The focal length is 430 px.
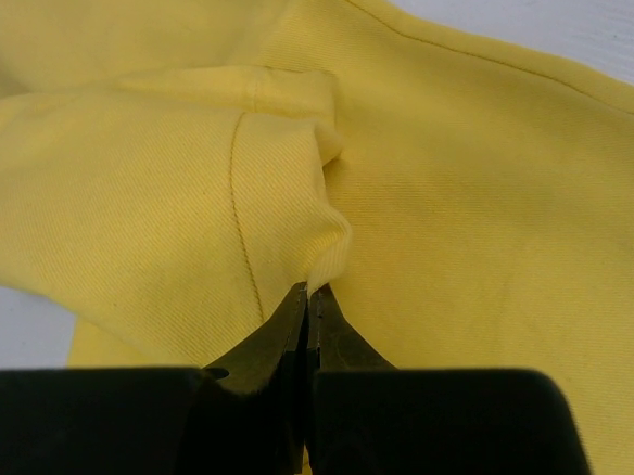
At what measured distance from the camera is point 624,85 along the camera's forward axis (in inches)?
7.38

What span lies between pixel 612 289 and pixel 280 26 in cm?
20.1

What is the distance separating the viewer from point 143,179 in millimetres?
168

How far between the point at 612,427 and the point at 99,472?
208 mm

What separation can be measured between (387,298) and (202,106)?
4.65 inches

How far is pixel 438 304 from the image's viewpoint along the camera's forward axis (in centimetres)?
19.3

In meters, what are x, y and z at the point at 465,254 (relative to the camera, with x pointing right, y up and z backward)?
(0.068, -0.008, -0.195)

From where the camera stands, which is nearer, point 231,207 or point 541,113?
point 231,207

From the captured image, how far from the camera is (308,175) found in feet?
0.524

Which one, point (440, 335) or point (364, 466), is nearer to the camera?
point (364, 466)

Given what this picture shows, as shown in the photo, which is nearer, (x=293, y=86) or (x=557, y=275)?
(x=557, y=275)

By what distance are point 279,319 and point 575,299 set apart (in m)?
0.140

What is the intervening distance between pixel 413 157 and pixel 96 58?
234 mm

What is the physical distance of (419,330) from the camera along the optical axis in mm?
192

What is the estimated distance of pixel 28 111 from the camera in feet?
0.707

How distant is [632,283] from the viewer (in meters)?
0.175

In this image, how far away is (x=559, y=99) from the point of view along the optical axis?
193 millimetres

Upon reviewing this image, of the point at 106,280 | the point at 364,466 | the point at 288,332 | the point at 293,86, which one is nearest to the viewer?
the point at 364,466

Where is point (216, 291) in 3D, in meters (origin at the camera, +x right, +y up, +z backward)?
(-0.038, -0.020, -0.164)

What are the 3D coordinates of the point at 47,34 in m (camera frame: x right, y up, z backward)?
(-0.197, 0.148, -0.314)

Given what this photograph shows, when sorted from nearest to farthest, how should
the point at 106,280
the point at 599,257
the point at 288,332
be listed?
1. the point at 288,332
2. the point at 106,280
3. the point at 599,257

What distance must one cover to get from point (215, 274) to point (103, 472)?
13.6cm

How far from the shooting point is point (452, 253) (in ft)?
0.644
